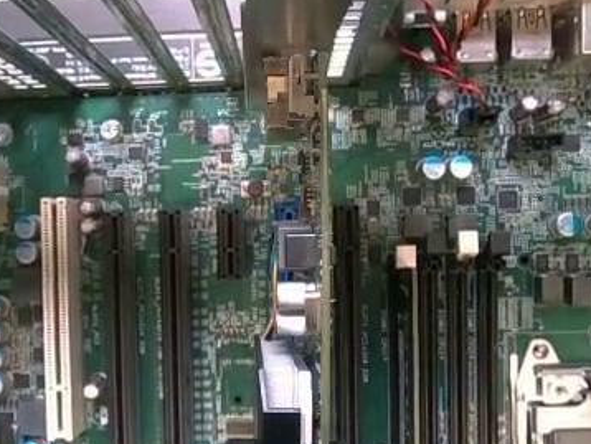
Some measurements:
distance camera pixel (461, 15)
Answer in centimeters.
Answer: 21.7 cm.
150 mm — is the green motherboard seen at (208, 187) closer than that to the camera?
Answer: No.
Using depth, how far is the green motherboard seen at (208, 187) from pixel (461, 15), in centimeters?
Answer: 10.0 cm.
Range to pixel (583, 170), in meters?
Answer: 0.234 m.
